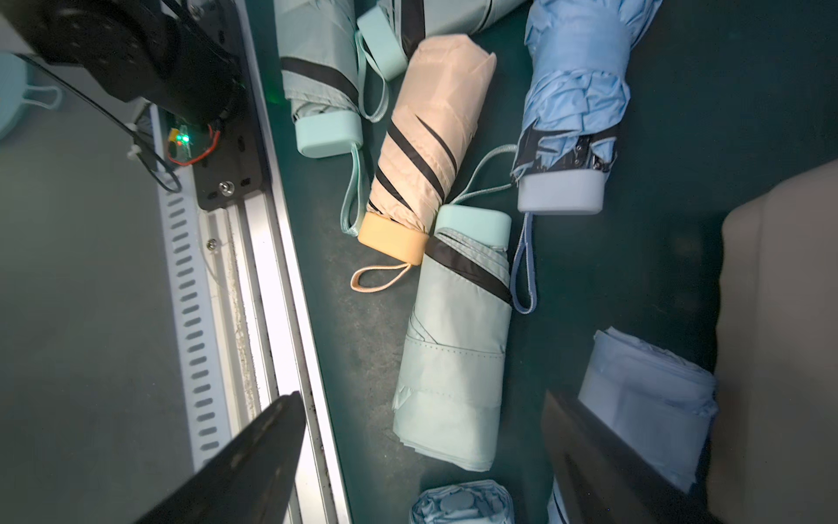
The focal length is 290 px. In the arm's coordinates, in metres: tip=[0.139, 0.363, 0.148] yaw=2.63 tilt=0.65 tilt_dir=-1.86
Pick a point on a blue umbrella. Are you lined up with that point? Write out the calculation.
Blue umbrella: at (583, 35)
Spot straight below the gripper: (451, 362)
Error right in the image ~ 0.088 m
Error up in the image ~ 0.197 m
Image right, in the arm's axes = (cos(yaw), sin(yaw)) = (cos(2.63), sin(2.63)) = (-0.872, 0.490)
Image up, in the arm's axes = (-sin(yaw), cos(yaw)) = (-0.490, -0.872)
Move = error right * image right + error up * image up = 0.088 * (-0.872, 0.490) + 0.197 * (-0.490, -0.872) = (-0.173, -0.129) m
Goal = tip + move = (0.139, 0.363) + (-0.173, -0.129) = (-0.034, 0.234) m
Length of the move = sqrt((-0.173)**2 + (-0.129)**2) = 0.216 m
Lined up (within 0.02 m)? 0.216 >= 0.02, so no
